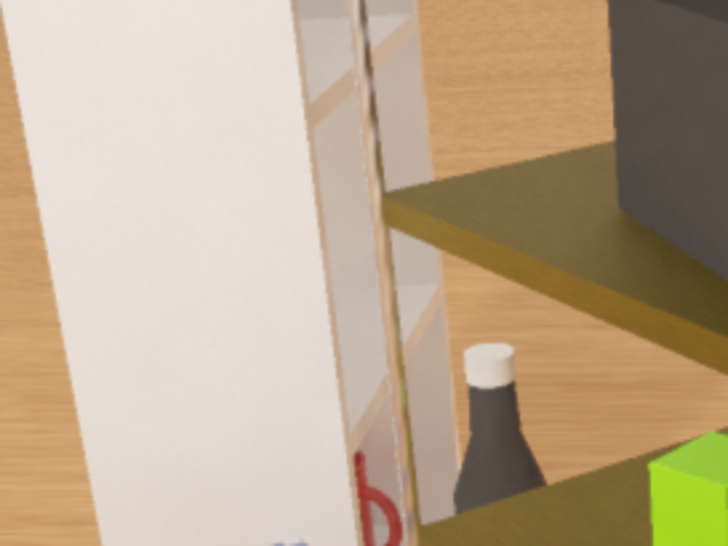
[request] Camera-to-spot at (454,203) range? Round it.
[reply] Roughly 0.81 m
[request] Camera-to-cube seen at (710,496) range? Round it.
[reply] Roughly 0.80 m
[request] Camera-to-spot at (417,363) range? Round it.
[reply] Roughly 1.27 m
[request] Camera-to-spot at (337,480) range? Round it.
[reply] Roughly 0.99 m
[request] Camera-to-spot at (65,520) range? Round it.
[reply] Roughly 1.42 m
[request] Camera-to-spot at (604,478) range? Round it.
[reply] Roughly 0.92 m
